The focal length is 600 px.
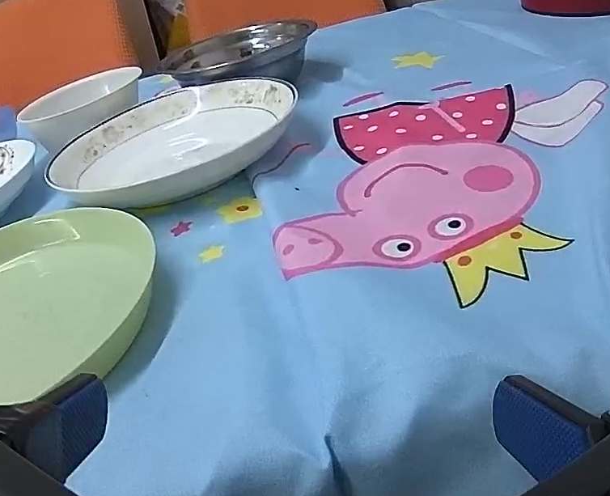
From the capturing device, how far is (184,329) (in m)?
0.246

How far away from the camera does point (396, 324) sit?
0.710ft

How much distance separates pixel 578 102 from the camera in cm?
33.3

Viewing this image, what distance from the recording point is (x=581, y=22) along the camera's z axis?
50.3 cm

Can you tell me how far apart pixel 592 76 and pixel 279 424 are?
0.332 metres

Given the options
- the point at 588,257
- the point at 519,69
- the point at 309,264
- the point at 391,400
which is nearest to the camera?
the point at 391,400

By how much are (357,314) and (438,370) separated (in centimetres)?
4.5

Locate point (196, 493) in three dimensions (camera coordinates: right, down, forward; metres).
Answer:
(-0.033, 0.076, 0.174)

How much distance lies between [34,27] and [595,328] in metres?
1.086

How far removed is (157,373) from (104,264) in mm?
93

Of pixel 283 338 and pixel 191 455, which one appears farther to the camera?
pixel 283 338

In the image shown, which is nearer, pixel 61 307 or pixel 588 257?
pixel 588 257

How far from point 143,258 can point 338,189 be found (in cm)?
11.1

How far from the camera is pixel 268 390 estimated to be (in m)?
0.205

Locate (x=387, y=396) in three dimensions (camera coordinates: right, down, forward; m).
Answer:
(0.026, 0.047, 0.186)

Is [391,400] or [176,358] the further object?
[176,358]

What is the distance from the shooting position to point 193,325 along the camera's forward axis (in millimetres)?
246

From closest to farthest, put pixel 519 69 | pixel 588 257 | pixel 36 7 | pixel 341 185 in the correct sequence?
pixel 588 257 → pixel 341 185 → pixel 519 69 → pixel 36 7

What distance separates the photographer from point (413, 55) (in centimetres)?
50.7

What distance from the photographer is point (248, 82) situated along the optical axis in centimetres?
43.9

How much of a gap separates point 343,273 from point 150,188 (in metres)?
0.128

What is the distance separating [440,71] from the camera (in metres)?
0.453

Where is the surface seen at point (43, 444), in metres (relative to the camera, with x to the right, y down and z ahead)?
(-0.045, 0.034, 0.094)
